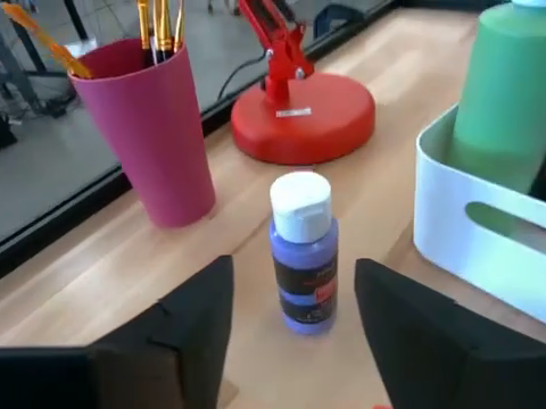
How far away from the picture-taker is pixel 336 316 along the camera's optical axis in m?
0.223

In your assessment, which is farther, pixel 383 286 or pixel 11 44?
pixel 11 44

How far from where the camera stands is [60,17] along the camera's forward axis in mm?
3854

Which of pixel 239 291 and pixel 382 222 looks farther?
pixel 382 222

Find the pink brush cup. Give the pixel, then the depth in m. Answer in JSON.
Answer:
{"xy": [150, 125], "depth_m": 0.232}

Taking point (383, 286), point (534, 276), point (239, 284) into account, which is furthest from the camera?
point (239, 284)

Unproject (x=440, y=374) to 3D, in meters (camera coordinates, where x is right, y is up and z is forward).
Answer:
(0.030, -0.030, 0.065)

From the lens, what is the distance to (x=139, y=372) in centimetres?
4.4

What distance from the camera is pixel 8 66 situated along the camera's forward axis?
7.698 feet

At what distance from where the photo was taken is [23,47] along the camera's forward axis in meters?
2.799

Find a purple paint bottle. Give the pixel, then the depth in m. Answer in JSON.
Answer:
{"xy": [305, 267], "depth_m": 0.171}

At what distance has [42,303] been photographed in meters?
0.254

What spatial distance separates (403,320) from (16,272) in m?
0.307

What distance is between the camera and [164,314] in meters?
0.069

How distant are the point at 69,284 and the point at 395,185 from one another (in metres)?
0.264

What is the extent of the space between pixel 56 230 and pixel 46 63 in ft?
11.040

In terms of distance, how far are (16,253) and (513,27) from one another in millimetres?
351

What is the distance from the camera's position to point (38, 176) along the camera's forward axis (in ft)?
6.236

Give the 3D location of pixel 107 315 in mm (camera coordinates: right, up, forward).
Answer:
(-111, -74, 242)
